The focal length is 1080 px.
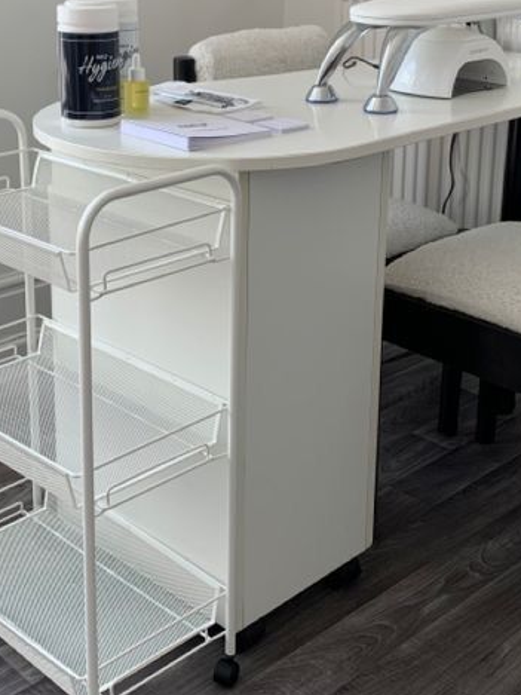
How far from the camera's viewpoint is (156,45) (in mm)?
2719

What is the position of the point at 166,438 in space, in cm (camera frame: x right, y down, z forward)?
(-14, 13, 160)

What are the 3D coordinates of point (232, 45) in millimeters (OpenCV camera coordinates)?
(-55, -601, 2092)

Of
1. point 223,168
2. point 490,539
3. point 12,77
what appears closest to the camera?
point 223,168

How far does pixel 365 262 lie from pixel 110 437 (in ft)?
1.55

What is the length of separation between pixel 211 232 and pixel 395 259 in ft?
2.01

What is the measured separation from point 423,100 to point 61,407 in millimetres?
789

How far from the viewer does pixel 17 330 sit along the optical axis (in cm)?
267

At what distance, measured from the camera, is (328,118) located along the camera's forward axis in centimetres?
164

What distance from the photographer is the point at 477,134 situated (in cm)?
248

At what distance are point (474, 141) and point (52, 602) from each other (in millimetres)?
1424

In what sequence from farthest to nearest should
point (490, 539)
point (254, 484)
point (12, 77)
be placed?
point (12, 77)
point (490, 539)
point (254, 484)

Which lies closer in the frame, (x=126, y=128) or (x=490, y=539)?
(x=126, y=128)

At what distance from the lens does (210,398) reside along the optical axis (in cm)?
156

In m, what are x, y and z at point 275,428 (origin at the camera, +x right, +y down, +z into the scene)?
(0.02, 0.12, 1.61)

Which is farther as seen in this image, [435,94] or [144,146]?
[435,94]

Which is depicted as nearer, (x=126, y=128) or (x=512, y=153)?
(x=126, y=128)

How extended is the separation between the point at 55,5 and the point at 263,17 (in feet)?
2.32

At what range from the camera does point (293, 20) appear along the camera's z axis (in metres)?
2.98

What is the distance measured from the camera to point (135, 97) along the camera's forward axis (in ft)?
5.12

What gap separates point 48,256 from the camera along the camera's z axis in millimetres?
1318

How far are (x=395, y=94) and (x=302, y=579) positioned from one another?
825mm

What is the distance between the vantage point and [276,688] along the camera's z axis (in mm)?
1673
